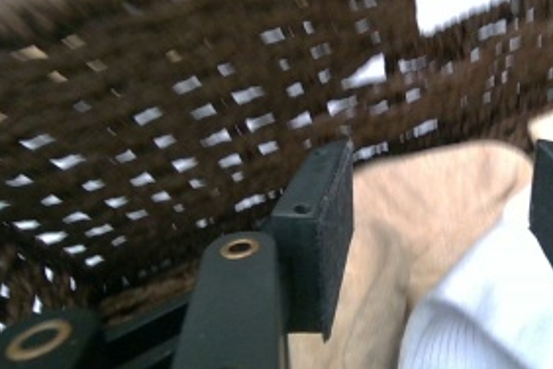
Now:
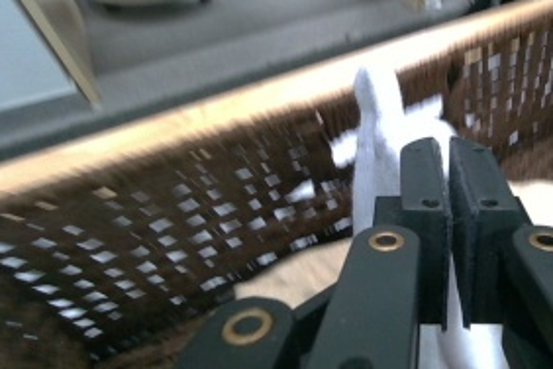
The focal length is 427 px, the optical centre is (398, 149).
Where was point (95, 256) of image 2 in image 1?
[57, 161]
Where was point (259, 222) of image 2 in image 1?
[304, 119]
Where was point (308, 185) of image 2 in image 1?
[378, 62]
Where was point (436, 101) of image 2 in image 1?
out of view
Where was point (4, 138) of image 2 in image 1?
hidden
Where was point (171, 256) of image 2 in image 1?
[176, 164]
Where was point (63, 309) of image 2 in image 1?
[34, 232]
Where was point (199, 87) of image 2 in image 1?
out of view
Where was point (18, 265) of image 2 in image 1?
out of view
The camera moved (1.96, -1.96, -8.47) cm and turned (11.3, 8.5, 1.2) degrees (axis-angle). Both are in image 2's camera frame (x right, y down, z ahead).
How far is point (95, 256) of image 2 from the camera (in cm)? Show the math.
In image 1: (57, 161)
Lens distortion: small
With the camera's turn undone = (57, 161) rotated by (-11.3, -8.5, -1.2) degrees = (-74, 265)
Shift in x = -74 − 95 = -169 px
Pixels from centre = -74 − 398 = -472 px
Depth = (focal length × move right − pixels from centre × move ahead) ÷ shift = (427 × 1.96 − (-472) × (-8.47)) ÷ (-169) = (836.92 − 3997.84) ÷ (-169) = -3160.92 ÷ (-169) = 18.7 cm
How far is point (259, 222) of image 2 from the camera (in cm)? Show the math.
In image 1: (304, 119)
Lens distortion: small
With the camera's turn undone = (304, 119) rotated by (-11.3, -8.5, -1.2) degrees = (234, 207)
Shift in x = 234 − 259 = -25 px
Pixels from centre = 234 − 398 = -164 px
Depth = (focal length × move right − pixels from centre × move ahead) ÷ shift = (427 × 1.96 − (-164) × (-8.47)) ÷ (-25) = (836.92 − 1389.08) ÷ (-25) = -552.16 ÷ (-25) = 22.1 cm
